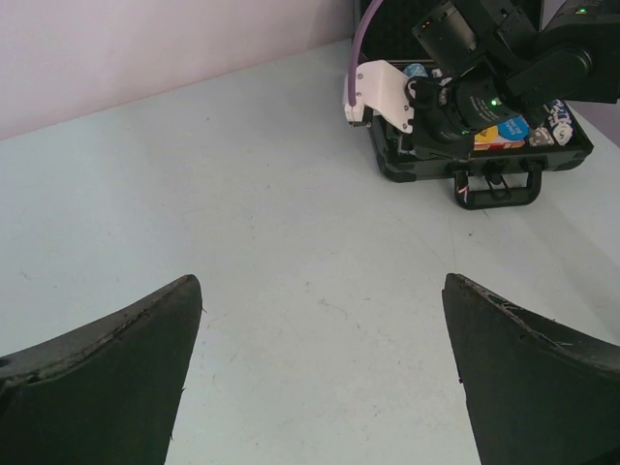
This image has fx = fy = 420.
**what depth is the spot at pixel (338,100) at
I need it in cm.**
Estimated at 70.5 centimetres.

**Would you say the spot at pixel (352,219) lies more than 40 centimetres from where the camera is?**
Yes

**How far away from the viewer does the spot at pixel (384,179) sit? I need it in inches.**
Depth: 24.4 inches.

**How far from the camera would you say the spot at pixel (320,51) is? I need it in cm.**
It's roughly 76.9 centimetres from the lens.

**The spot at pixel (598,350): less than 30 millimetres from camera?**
No

